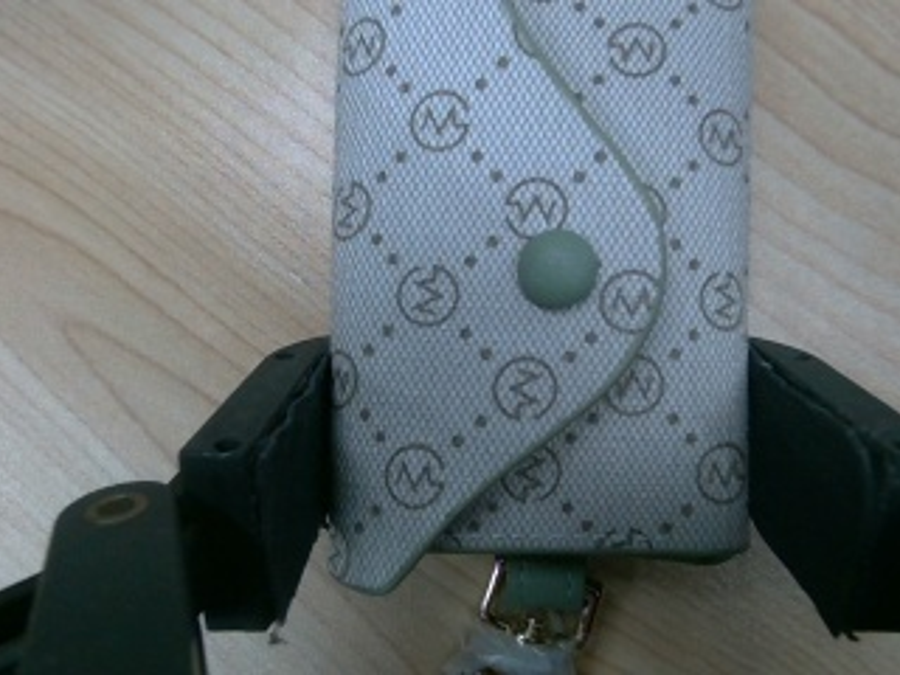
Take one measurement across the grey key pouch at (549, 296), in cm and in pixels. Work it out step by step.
Actual span ≈ 5.1 cm
Opposite edges: (335, 295), (742, 297)
Span in pixels = √((742 − 335)² + (297 − 295)²) = 407 px
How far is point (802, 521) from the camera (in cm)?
7.4
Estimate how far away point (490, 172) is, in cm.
7.1
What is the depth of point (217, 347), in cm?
10.9
